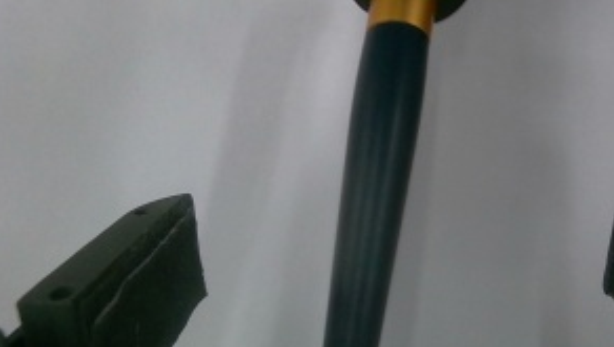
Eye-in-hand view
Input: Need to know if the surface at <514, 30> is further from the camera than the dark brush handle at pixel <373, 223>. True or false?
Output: true
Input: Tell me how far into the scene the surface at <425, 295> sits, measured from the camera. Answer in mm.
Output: about 164 mm
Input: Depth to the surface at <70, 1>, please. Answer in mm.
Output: about 201 mm
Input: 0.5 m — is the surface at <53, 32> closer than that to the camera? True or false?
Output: true
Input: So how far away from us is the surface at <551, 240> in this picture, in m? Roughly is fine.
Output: about 0.17 m
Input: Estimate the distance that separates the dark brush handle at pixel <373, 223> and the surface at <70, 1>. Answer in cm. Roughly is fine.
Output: about 17 cm
